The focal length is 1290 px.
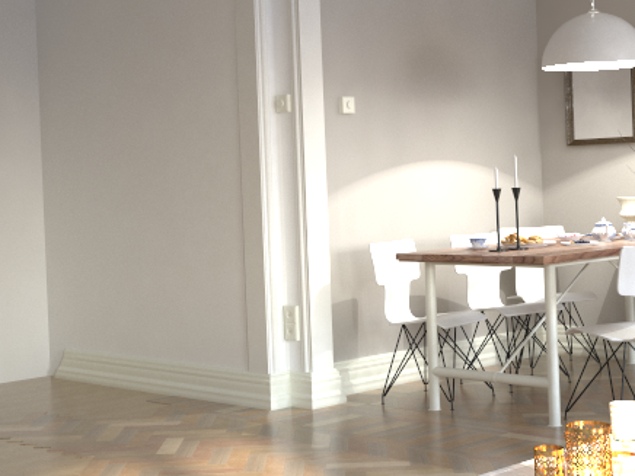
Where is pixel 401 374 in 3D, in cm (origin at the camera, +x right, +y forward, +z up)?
(45, 690, -73)

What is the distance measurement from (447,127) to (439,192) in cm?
38

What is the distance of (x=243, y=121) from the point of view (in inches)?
250

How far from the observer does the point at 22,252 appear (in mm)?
7622

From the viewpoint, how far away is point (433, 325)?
239 inches

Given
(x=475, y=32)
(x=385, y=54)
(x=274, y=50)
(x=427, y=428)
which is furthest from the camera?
(x=475, y=32)

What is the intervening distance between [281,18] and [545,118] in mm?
2182

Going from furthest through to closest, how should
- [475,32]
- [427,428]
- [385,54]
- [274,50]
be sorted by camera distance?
[475,32] > [385,54] > [274,50] > [427,428]

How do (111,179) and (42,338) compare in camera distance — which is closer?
(111,179)

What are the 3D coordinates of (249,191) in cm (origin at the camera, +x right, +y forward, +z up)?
(-33, 634, 23)

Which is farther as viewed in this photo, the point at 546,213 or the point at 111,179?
the point at 546,213

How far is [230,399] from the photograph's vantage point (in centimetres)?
649

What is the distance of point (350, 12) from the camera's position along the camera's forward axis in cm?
668

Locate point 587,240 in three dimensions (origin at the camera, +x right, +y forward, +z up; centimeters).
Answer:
(136, 647, -1)

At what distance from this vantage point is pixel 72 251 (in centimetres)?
752

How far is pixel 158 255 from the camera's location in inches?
273

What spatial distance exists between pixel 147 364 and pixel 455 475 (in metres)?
2.65

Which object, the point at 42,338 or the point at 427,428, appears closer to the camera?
the point at 427,428

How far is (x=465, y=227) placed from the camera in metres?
7.34

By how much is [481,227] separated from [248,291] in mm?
1691

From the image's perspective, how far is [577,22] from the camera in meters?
6.24

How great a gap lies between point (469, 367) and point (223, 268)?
4.66ft

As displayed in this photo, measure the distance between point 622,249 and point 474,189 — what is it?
214cm
